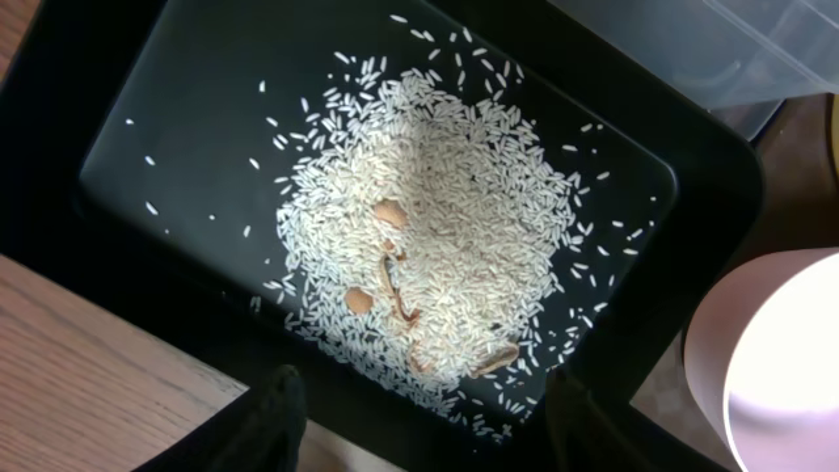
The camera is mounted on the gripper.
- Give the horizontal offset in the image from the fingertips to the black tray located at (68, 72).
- About 0.140 m to the left.
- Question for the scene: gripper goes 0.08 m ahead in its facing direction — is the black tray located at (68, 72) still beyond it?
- Yep
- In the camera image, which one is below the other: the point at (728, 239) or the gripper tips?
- In the camera image, the gripper tips are below the point at (728, 239).
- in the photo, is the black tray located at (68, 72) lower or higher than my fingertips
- The black tray located at (68, 72) is higher in the photo.
